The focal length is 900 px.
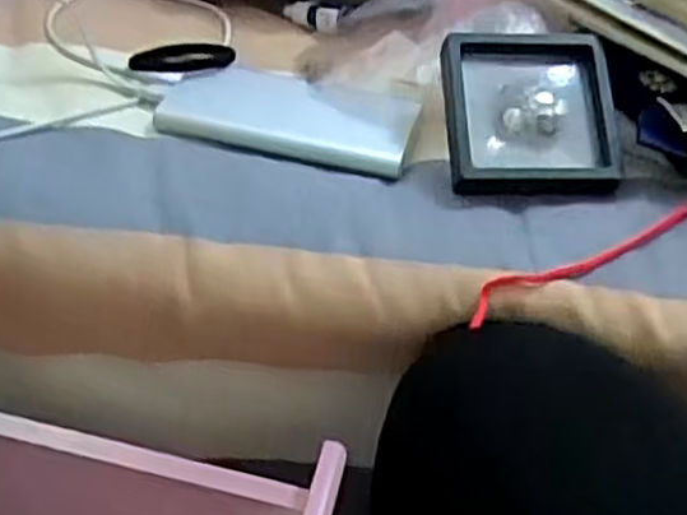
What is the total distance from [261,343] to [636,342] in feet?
0.606

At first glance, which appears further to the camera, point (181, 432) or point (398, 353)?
point (181, 432)

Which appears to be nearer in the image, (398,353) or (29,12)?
(398,353)

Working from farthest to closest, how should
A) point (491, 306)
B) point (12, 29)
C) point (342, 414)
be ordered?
point (12, 29), point (342, 414), point (491, 306)

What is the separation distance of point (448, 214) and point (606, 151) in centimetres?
10.0

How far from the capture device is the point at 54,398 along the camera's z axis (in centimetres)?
51.2

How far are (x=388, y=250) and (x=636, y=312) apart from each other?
123mm

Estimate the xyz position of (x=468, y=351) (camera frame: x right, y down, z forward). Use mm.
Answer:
(61, 46, 438)

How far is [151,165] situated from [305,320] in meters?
0.127

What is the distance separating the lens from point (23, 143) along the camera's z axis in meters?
0.489

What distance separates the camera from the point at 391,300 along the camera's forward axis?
43.8 cm

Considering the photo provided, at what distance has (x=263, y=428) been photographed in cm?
51.7

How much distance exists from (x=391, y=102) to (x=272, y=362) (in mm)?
171

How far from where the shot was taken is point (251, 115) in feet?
1.692

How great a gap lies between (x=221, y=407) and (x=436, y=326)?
5.66 inches

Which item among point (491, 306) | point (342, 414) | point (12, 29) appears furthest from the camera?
point (12, 29)

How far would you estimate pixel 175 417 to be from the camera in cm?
51.7

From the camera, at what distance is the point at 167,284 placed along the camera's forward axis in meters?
0.442

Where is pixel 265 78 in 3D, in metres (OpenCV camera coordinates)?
(-0.048, -0.109, 0.544)

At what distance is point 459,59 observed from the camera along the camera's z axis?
1.606ft

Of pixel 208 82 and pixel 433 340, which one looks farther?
pixel 208 82

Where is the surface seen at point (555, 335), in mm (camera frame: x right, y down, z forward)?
(101, 38, 432)

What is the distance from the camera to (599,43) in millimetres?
489
